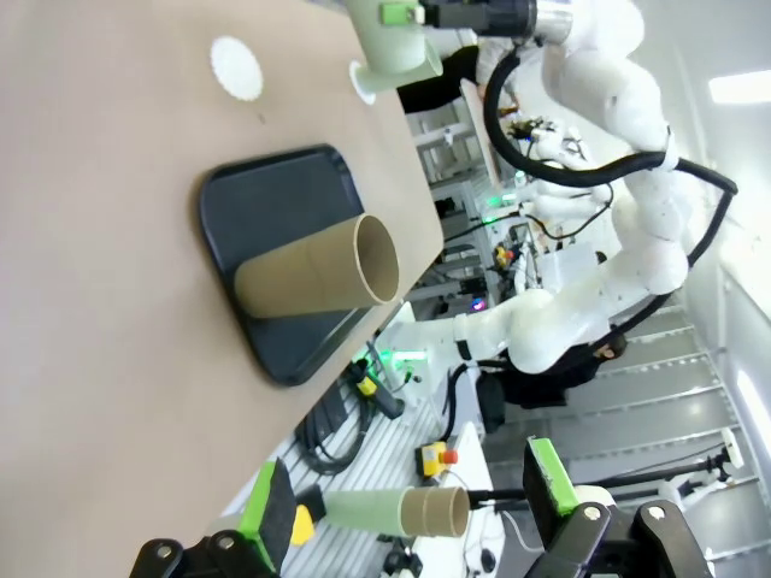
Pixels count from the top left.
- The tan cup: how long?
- Best guess, 16.5 cm.
